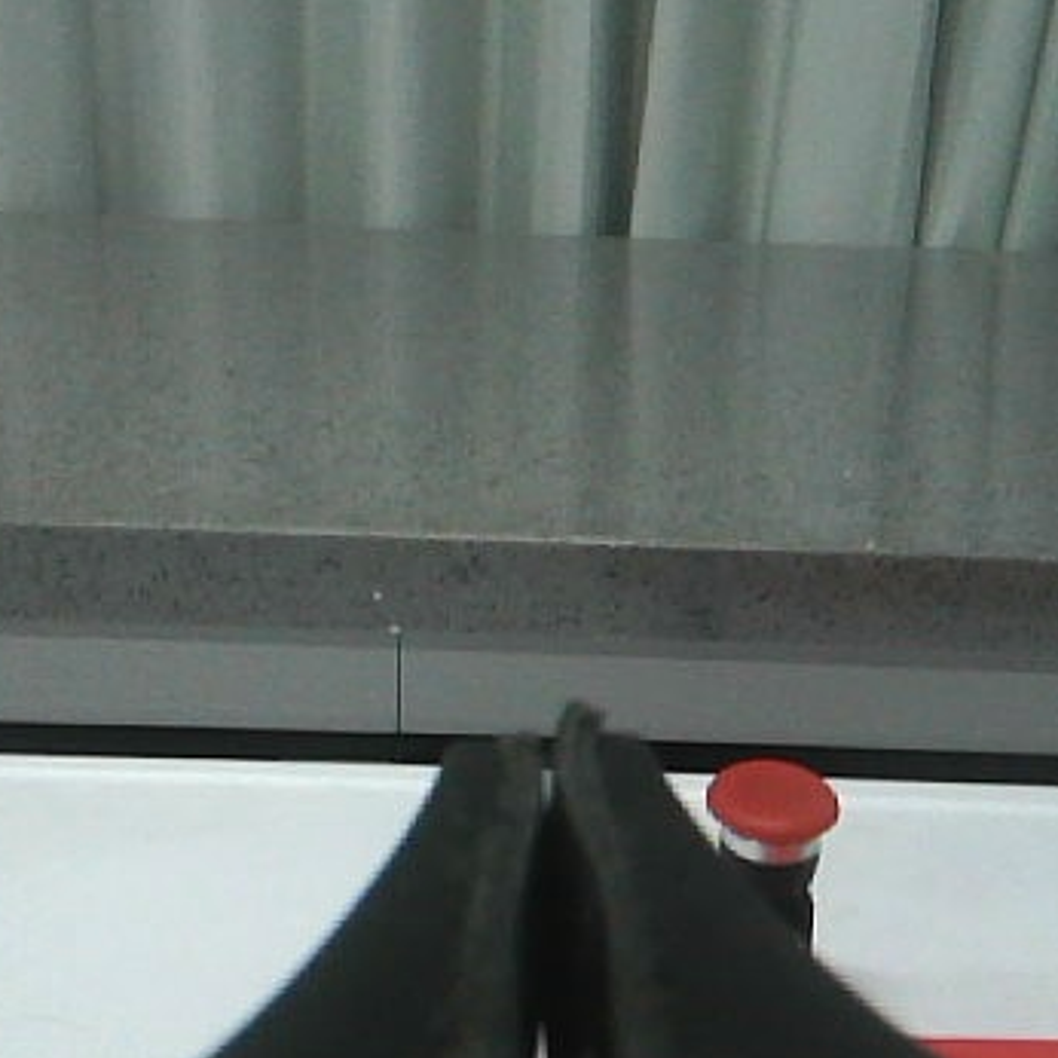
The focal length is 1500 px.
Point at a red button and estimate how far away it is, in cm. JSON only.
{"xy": [775, 802], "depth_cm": 43.2}
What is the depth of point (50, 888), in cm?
50.7
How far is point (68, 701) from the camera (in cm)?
59.0
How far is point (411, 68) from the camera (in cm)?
106.9
